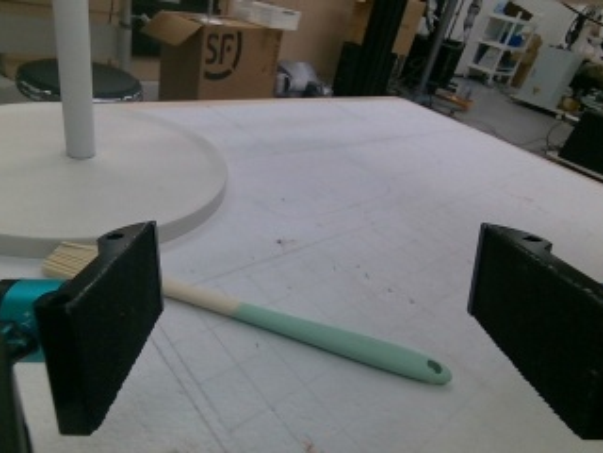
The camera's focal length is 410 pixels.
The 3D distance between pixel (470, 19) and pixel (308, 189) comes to 393.3 cm.
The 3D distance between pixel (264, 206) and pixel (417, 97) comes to 342.3 cm.
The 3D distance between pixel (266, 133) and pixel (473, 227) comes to 22.0 cm.
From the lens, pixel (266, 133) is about 42.9 cm away.
